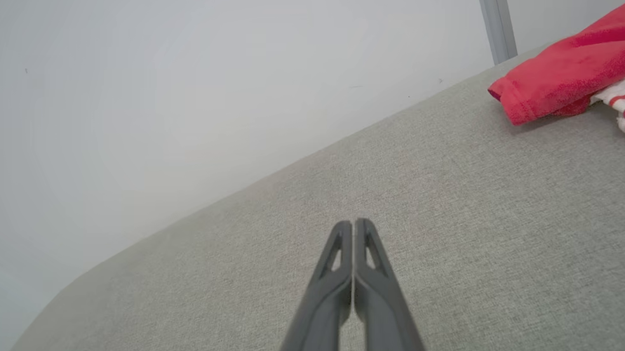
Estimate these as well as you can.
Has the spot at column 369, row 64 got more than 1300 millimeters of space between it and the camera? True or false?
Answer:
False
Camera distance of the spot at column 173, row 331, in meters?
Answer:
Estimated at 0.293 meters.
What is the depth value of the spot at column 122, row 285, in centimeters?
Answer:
43.9 centimeters or so.
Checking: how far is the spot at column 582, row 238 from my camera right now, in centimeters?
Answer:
15.9 centimeters.
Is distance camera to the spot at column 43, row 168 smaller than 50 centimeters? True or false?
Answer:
False
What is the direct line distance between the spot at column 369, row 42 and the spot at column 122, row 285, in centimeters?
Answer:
Somewhere around 53.7 centimeters.
